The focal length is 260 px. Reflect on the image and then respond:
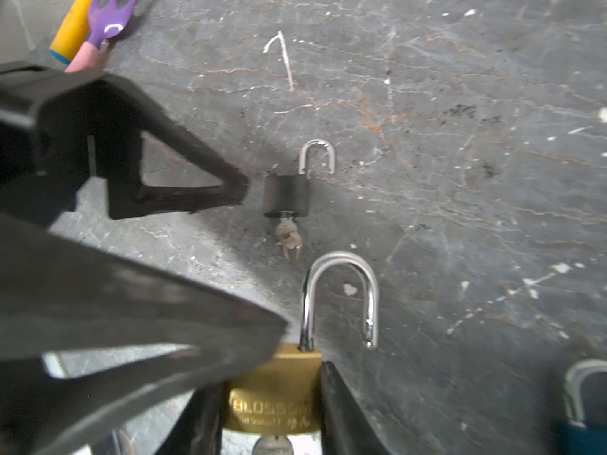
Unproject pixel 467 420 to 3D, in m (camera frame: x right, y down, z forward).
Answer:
(0.085, 0.095, 0.146)

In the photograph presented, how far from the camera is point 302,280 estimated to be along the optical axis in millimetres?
178

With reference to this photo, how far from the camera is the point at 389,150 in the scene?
0.193m

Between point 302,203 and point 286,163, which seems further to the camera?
point 286,163

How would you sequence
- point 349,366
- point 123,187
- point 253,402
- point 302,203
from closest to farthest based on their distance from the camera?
point 253,402 → point 123,187 → point 349,366 → point 302,203

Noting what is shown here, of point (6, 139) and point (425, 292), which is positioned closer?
point (6, 139)

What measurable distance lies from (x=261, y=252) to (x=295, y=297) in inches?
1.57

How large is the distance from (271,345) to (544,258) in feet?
0.557

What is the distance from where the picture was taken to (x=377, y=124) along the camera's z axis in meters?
0.201

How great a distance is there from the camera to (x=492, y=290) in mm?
161

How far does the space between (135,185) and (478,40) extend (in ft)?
0.838

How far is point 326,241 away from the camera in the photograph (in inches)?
7.19

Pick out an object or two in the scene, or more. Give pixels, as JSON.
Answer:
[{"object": "open shackle", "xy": [337, 275]}, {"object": "key", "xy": [273, 444]}]

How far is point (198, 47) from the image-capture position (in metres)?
0.260

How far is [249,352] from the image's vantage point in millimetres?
69

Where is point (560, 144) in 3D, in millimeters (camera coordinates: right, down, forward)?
(155, -47, 177)

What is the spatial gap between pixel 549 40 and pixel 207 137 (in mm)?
259

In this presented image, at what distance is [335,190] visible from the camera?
0.192 m
